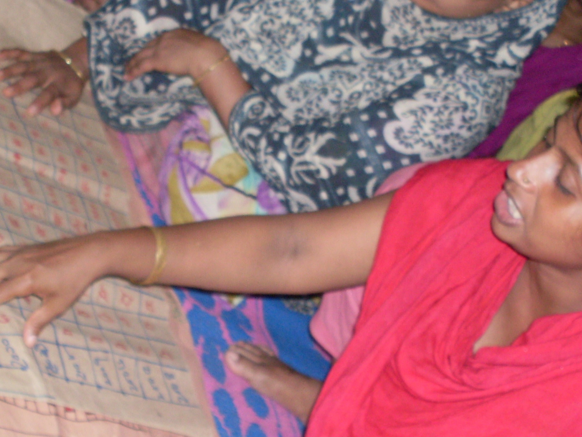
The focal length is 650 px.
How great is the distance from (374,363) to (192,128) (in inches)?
30.4

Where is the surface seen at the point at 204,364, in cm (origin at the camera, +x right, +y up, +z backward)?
(-18, -31, -137)

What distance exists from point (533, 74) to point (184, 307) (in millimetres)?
1364

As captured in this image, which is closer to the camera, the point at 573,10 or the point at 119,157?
the point at 119,157

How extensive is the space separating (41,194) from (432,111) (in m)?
0.79

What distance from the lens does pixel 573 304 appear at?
1071 millimetres

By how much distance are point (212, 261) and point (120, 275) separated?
0.16 m

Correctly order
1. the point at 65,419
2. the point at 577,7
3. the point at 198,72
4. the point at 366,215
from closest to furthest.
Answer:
the point at 65,419, the point at 366,215, the point at 198,72, the point at 577,7

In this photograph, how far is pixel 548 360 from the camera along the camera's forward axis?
1.02 meters

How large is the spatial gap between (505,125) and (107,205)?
3.93 ft

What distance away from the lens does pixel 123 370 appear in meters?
1.13

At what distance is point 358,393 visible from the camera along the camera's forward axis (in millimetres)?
1141

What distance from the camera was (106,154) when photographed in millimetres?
1508

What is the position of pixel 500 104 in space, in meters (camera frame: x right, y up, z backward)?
(0.47, 0.26, -1.46)

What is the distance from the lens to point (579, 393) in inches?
38.6

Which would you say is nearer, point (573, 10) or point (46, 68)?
point (46, 68)

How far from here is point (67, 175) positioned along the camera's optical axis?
1337 mm

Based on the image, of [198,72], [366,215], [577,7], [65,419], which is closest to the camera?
[65,419]

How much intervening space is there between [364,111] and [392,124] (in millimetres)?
66

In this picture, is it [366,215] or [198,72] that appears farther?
[198,72]

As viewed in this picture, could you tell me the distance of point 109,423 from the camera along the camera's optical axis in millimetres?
1051

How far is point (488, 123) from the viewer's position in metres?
1.43

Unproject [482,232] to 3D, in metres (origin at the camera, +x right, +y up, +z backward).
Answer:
(0.35, -0.02, -1.19)
